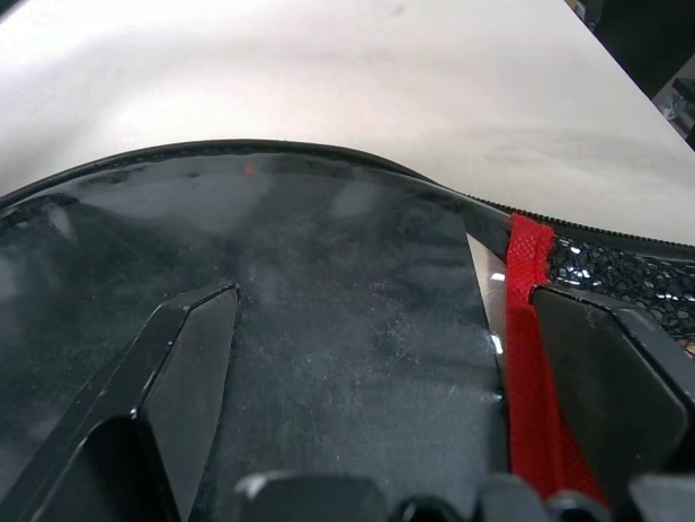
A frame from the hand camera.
Okay, pixel (265, 147) versus the paddle @ (328, 337): which one's closer to the camera? -> the paddle @ (328, 337)
What distance is pixel (508, 345) from the camera at? -> 10.1 centimetres
What's the as-the-crow-flies distance from pixel (265, 147) to the paddle @ (328, 337)? -> 8.4 centimetres
If I drew a straight line from pixel (418, 265) to pixel (607, 240), how long would it be? -> 5.6 centimetres
From where the camera is, is pixel (607, 240) the more distant one compared to pixel (348, 151)? -> no
For this image, determine the depth of pixel (430, 191). -> 14.0 centimetres
How far are pixel (443, 326) and pixel (348, 151) from each other? -> 7.8 centimetres
What distance separates pixel (418, 265) from the camera? -> 12.6 centimetres
